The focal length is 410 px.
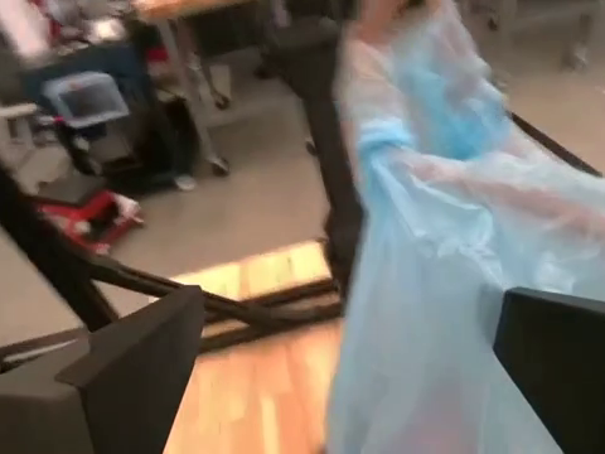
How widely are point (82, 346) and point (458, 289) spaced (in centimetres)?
8.5

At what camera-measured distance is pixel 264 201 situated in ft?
7.321

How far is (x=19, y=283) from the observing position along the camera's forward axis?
2139mm

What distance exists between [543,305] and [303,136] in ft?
8.736

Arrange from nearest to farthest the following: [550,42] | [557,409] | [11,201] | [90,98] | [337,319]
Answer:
[557,409] < [11,201] < [337,319] < [90,98] < [550,42]

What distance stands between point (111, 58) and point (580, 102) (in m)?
2.606

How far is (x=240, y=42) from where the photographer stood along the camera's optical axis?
3146 millimetres

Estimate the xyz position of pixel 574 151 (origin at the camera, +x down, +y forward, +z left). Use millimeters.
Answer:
(-382, 2062, -1383)

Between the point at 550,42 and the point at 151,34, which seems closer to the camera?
the point at 151,34

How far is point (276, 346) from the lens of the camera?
24.23 inches

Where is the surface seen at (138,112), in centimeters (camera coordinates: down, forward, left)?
(-62.2, 221.4, 89.7)

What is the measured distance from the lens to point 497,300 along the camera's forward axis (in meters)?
0.098

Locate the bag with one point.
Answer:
[464,240]

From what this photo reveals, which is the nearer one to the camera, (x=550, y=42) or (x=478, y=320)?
(x=478, y=320)

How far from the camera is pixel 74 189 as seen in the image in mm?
2077

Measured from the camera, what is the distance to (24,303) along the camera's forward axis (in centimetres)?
201.0

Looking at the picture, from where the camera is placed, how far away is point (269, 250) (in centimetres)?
192.6
